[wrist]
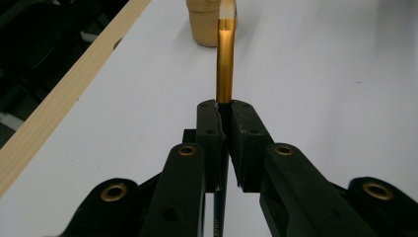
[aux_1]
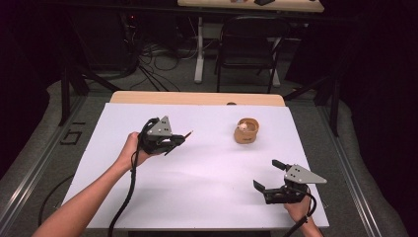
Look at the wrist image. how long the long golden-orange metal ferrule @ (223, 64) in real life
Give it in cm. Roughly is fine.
About 3 cm

